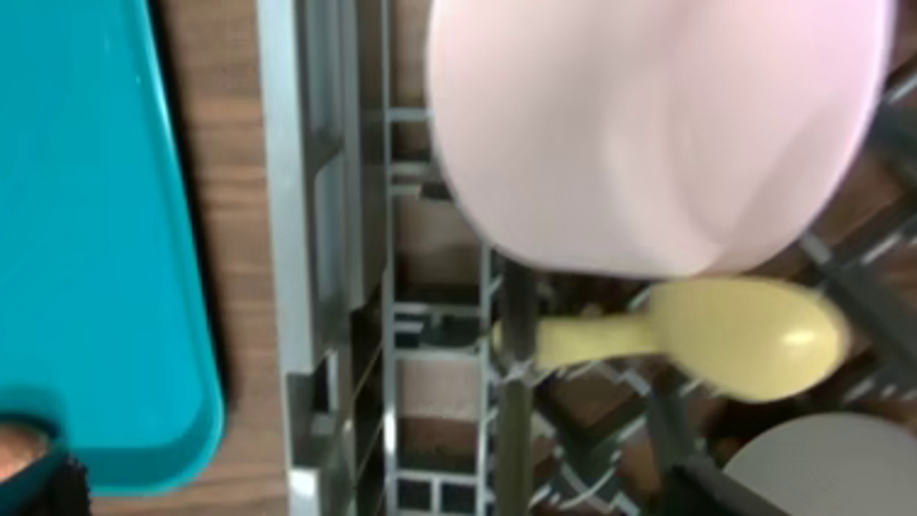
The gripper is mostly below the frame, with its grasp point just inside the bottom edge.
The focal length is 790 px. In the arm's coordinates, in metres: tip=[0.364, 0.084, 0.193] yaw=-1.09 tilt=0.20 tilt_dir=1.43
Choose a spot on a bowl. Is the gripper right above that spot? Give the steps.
Bowl: at (655, 32)
Going straight down, the gripper lands at: (463, 141)
Gap right in the image ~ 0.039 m
Gap up in the image ~ 0.049 m
Image right, in the arm's axes = (cos(yaw), sin(yaw)) = (cos(-1.09), sin(-1.09)) = (0.462, -0.887)
Image up, in the arm's axes = (-sin(yaw), cos(yaw)) = (0.887, 0.462)
Move = gap right * image right + gap up * image up = 0.039 * (0.462, -0.887) + 0.049 * (0.887, 0.462) = (0.061, -0.012) m
New position = tip + move = (0.364, 0.084) + (0.061, -0.012) = (0.425, 0.072) m
Length of the move = sqrt(0.061**2 + (-0.012)**2) = 0.062 m
Lined up (within 0.02 m)? 0.062 >= 0.02, so no
